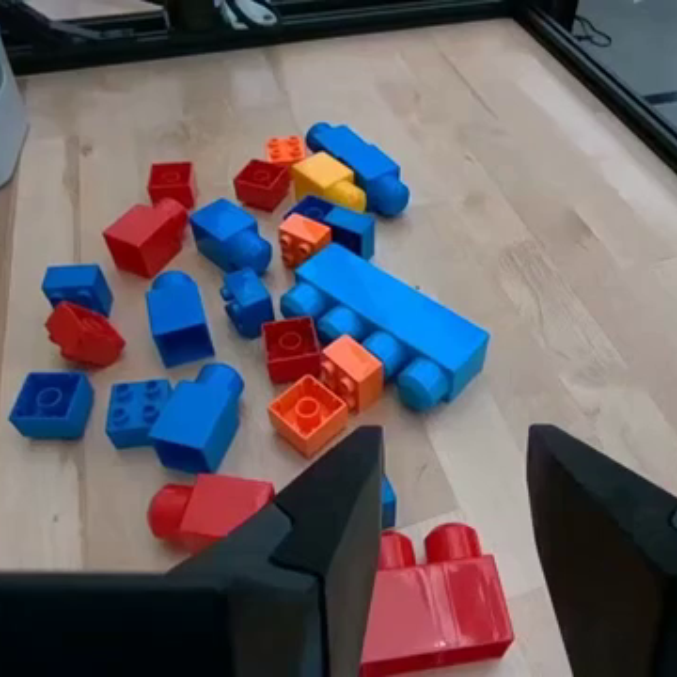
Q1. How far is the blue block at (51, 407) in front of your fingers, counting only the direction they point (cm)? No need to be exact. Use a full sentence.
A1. To be level with the blue block at (51, 407), the gripper must still advance 20 cm.

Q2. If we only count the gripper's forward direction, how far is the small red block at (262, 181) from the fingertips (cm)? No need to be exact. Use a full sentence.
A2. The approach depth from the fingertips to the small red block at (262, 181) is about 39 cm.

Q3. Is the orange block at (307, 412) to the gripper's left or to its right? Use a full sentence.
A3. With the gripper as reference, the orange block at (307, 412) sits to the left.

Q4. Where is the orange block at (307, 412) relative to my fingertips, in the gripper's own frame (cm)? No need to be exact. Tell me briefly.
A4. It's 6 cm left, 11 cm down and 22 cm forward.

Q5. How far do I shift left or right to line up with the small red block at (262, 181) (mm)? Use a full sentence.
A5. To line the gripper up with the small red block at (262, 181), it needs to move 115 mm left.

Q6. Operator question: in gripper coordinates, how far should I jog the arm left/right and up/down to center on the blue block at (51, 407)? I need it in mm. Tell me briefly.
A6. Move 201 mm left and 96 mm down.

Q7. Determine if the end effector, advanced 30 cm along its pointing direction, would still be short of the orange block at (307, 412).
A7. no

